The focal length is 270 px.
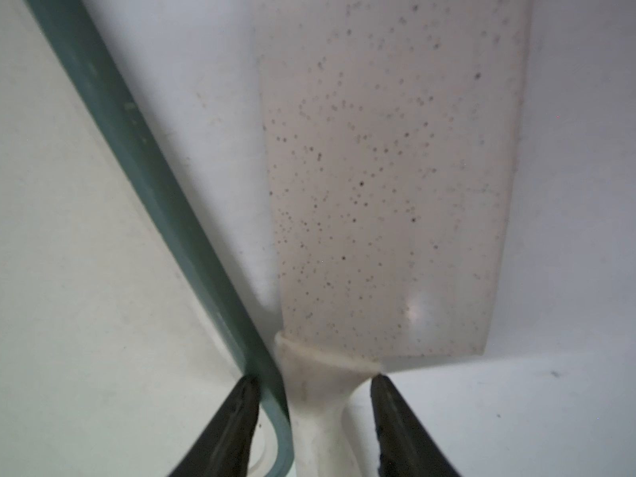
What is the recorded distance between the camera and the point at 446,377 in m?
0.102

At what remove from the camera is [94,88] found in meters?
0.062

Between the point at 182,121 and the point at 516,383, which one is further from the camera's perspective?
the point at 516,383

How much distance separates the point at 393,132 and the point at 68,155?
0.292 ft

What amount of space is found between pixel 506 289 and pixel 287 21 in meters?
0.095

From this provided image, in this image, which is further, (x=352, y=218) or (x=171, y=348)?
(x=171, y=348)

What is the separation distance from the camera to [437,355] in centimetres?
9.9

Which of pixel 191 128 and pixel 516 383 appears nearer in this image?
pixel 191 128

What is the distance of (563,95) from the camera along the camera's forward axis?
7.0cm

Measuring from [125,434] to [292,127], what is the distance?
0.453ft

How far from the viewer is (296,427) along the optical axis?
99mm

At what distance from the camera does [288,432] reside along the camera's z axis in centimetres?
10.2

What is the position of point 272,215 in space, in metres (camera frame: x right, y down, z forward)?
(-0.014, -0.006, 0.077)

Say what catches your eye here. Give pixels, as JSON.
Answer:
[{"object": "blade", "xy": [387, 186]}]

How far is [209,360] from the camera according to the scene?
0.327 ft

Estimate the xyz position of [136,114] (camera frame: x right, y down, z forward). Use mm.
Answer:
(-48, -30, 68)

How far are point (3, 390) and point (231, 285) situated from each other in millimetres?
110

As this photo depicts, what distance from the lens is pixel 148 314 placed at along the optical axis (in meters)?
0.090
